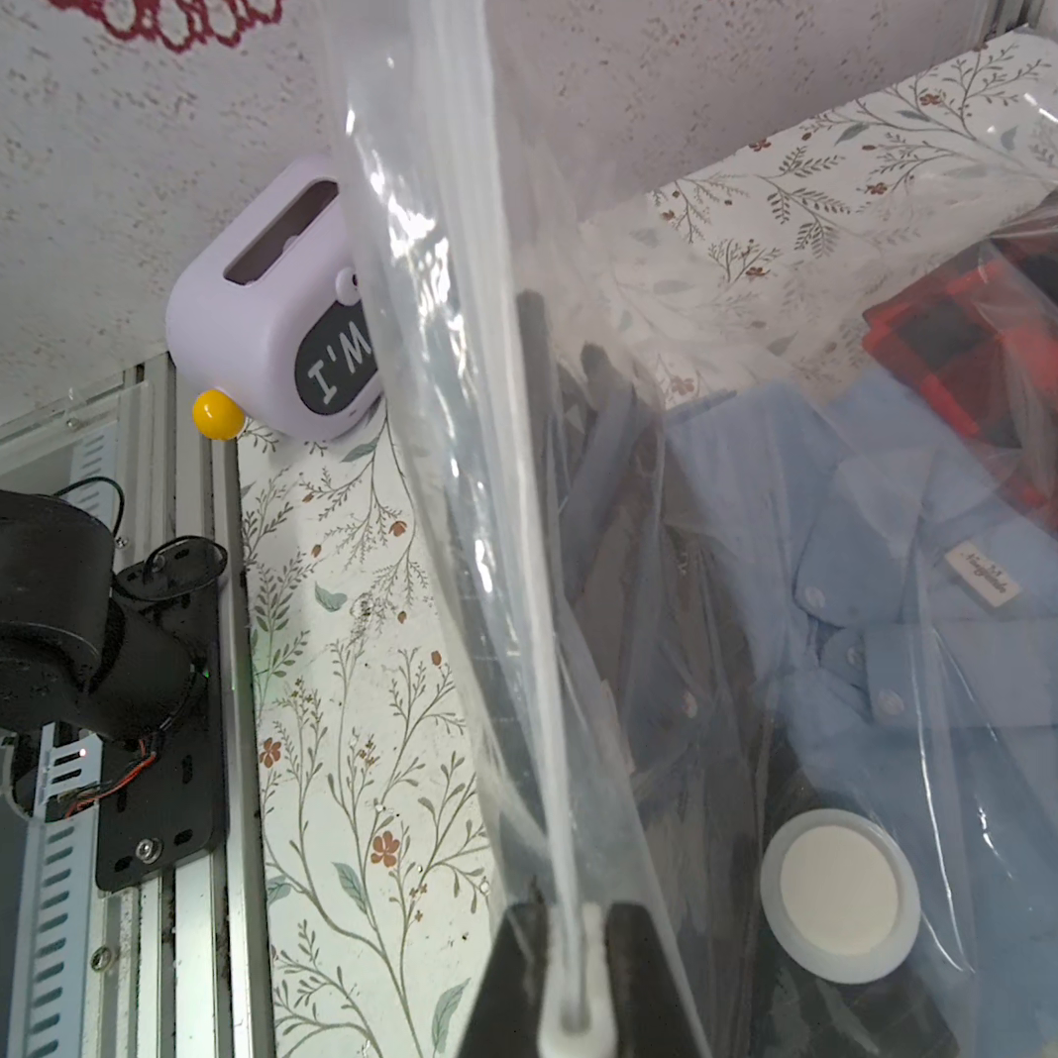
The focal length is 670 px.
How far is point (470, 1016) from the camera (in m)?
0.074
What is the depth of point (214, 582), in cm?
43.5
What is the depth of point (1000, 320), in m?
0.397
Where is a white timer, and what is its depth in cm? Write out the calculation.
Location: (270, 343)
Endpoints: (241, 212), (289, 434)
Span in the image = √((289 − 241)² + (434 − 212)²) = 227 px
Real span ≈ 14.6 cm
Distance from the camera = focal length × real span / span in the image = 670 × 14.6 / 227 = 43.1 cm
